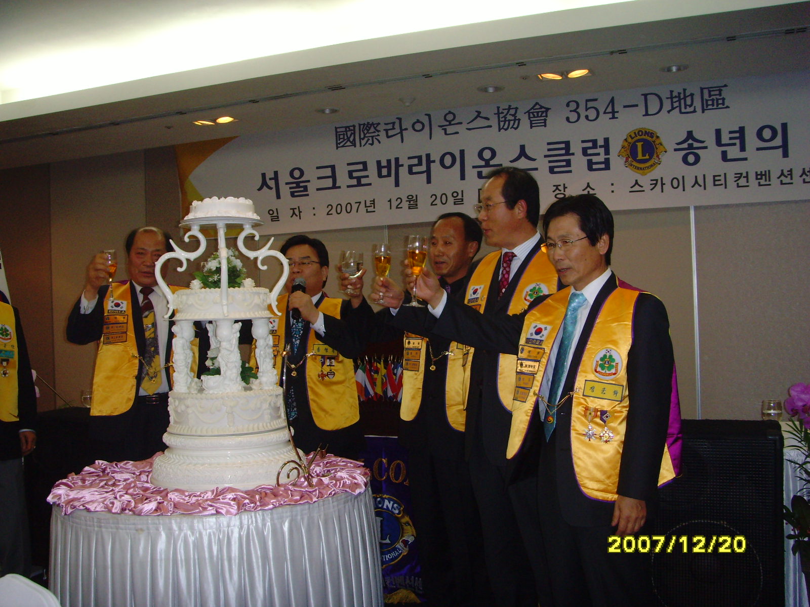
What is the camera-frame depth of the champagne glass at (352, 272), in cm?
343.0
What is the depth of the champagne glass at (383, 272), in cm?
295.0
